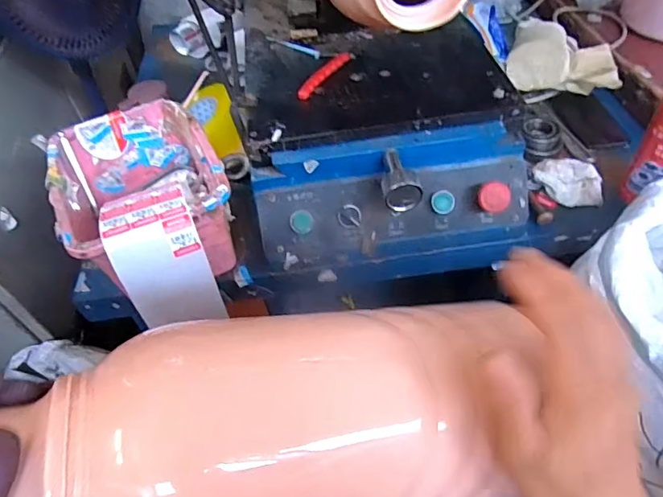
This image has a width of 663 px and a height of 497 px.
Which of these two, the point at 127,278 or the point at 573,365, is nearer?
the point at 573,365

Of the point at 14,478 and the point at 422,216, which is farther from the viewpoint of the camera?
the point at 422,216

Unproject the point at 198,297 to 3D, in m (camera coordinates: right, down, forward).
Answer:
(-0.149, 0.055, 0.538)

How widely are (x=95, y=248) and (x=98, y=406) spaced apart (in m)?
0.269

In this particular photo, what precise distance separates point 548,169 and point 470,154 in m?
0.143

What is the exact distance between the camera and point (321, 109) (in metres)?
0.570

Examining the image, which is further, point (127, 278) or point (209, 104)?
point (209, 104)

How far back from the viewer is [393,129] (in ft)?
1.793

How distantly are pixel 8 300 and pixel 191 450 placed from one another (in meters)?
0.515

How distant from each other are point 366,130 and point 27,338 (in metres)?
0.565

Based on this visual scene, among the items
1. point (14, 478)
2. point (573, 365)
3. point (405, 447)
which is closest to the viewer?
point (14, 478)

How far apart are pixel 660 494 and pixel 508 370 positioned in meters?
0.402

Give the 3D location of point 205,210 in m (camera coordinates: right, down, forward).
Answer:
(-0.133, -0.040, 0.508)

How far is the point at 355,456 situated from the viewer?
28.2cm

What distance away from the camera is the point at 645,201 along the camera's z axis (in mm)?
532

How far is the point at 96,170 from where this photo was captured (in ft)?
2.014

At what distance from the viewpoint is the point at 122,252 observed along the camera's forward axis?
48.0 centimetres

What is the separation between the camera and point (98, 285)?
0.607m

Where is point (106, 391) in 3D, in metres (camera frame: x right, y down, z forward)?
(-0.117, 0.074, 0.249)

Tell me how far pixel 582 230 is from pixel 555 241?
3.7 cm

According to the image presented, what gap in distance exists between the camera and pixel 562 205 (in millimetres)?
636

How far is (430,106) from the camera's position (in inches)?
21.86

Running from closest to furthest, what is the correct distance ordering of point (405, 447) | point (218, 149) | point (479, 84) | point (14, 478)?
point (14, 478) → point (405, 447) → point (479, 84) → point (218, 149)
